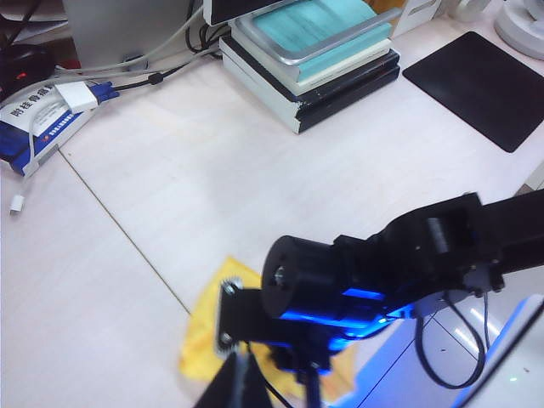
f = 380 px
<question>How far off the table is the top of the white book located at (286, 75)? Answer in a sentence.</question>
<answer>It reaches 8.2 centimetres.</answer>
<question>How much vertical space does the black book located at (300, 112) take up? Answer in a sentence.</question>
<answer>Its top is 4.8 centimetres up.</answer>
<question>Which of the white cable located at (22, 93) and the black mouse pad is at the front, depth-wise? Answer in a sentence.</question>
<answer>The white cable sits closer.</answer>
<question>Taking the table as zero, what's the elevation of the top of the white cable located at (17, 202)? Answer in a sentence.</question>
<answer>It reaches 2.6 centimetres.</answer>
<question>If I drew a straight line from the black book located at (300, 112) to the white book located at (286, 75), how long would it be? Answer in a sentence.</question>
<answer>I'd say 6.4 centimetres.</answer>
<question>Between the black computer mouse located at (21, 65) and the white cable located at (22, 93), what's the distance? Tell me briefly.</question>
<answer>Around 4.0 centimetres.</answer>
